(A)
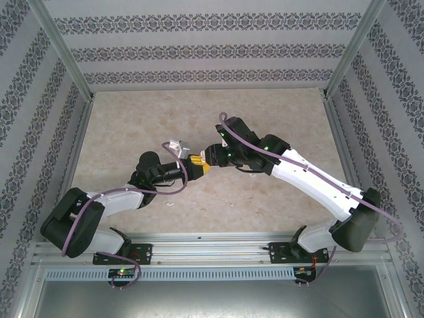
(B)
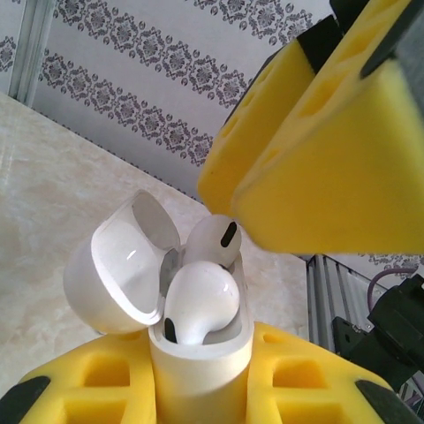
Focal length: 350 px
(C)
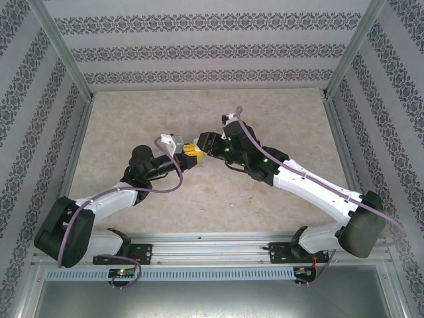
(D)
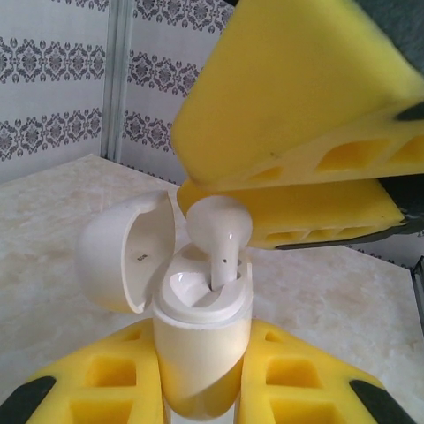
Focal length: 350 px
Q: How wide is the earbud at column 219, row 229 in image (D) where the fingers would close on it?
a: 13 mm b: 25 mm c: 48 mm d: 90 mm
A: a
